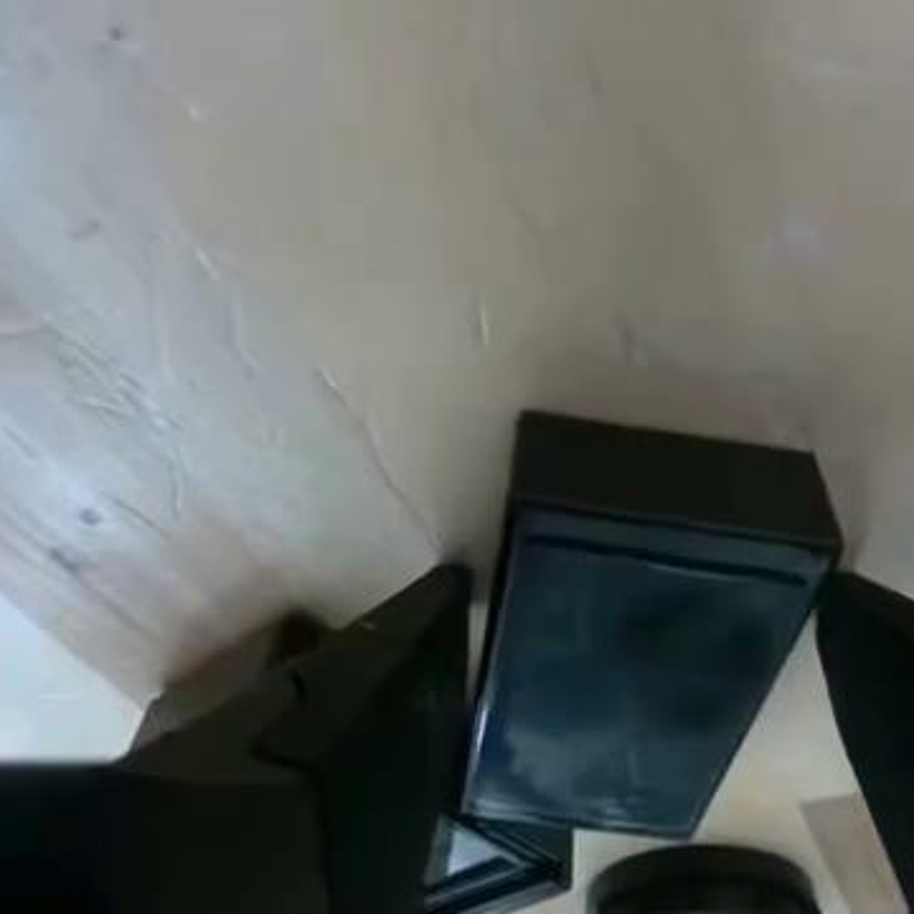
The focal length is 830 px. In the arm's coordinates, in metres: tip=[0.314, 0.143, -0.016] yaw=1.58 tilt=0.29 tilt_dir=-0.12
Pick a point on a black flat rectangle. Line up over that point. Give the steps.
Black flat rectangle: pixel (641, 646)
Where the gripper would land: (648, 604)
Gap right in the image: about -0.002 m
Gap up in the image: about 0.010 m (measured in the arm's xy plane; from this camera angle, the point appears below the landing spot)
Image right, in the arm's axes = (cos(yaw), sin(yaw)) = (cos(1.58), sin(1.58)) = (-0.009, 1.000)
Image up, in the arm's axes = (-sin(yaw), cos(yaw)) = (-1.000, -0.009)
Move = gap right * image right + gap up * image up = -0.002 * (-0.009, 1.000) + 0.010 * (-1.000, -0.009) = (-0.010, -0.002) m
Goal = tip + move = (0.314, 0.143) + (-0.010, -0.002) = (0.304, 0.141) m
Length of the move = sqrt((-0.010)^2 + (-0.002)^2) = 0.010 m
Lined up before moving (within 0.02 m)? 0.010 < 0.02, so yes
